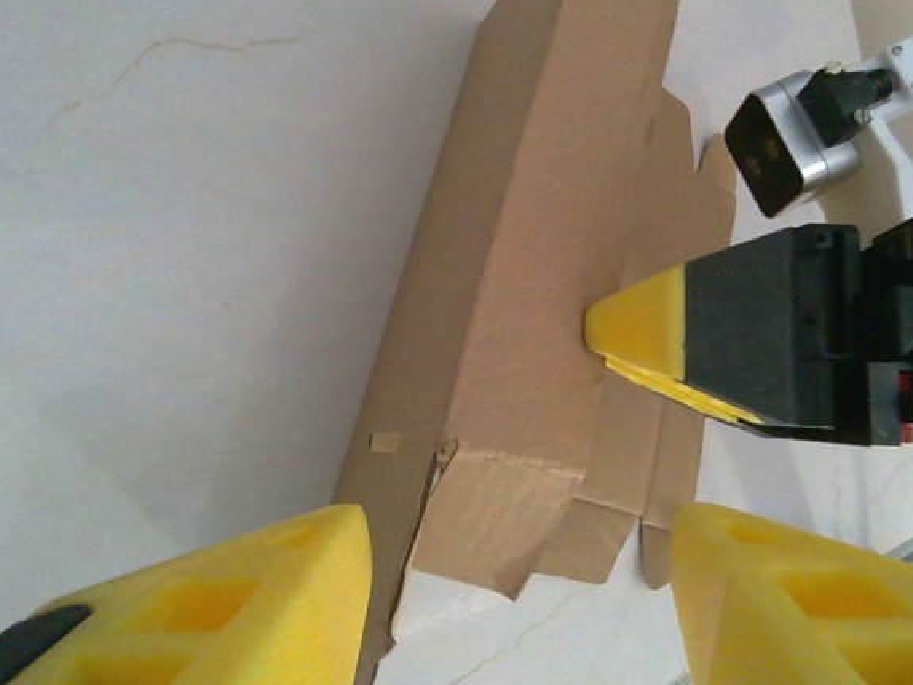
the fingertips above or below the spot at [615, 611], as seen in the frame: Above.
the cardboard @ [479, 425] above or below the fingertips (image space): Above.
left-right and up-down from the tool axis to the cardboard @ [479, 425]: Left by 1 centimeter, then down by 4 centimeters.
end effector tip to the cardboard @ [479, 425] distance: 10 centimeters.
